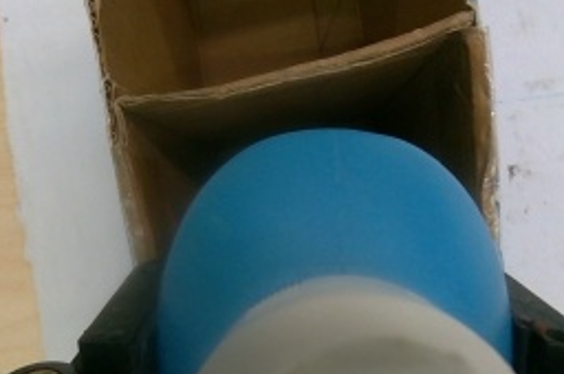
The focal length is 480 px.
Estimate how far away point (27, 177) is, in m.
0.305
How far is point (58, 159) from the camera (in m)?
0.302
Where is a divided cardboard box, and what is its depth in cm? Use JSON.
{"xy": [236, 67], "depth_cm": 28.1}
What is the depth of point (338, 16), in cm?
27.4
